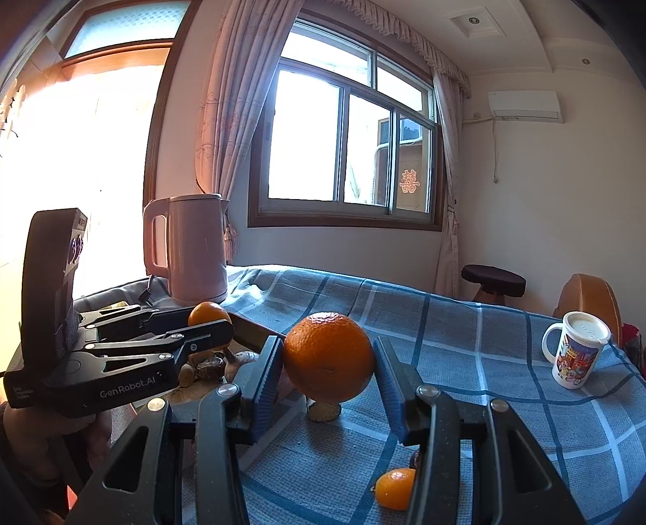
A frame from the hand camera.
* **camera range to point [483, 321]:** 0.37 metres
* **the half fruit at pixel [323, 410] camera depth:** 0.22 metres
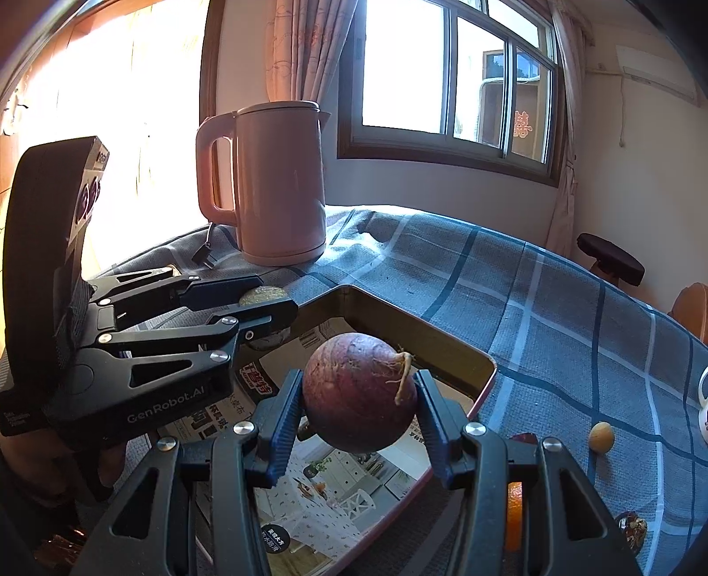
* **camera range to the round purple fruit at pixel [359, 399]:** 0.09 metres
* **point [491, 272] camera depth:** 0.32 metres
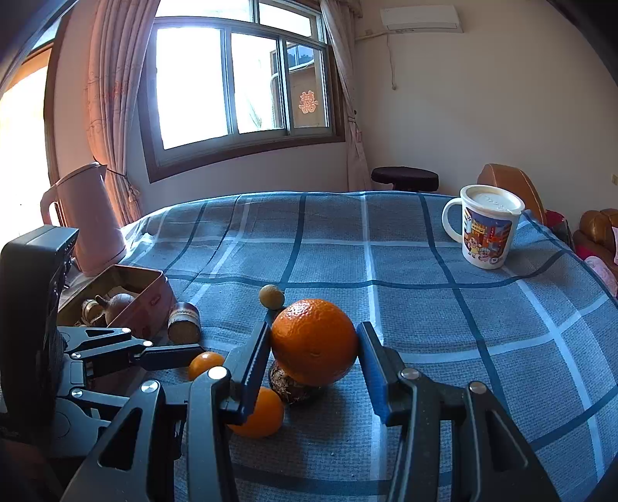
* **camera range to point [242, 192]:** 1.46 metres
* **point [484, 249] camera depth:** 0.26 metres
